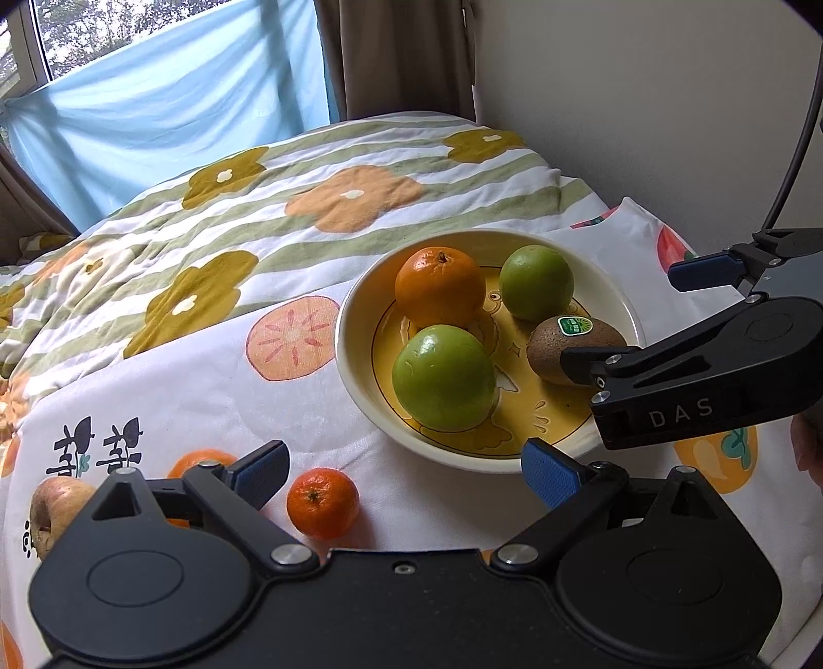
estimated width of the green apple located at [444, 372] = 5.2 centimeters.
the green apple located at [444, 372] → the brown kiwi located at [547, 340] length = 6.9 centimeters.
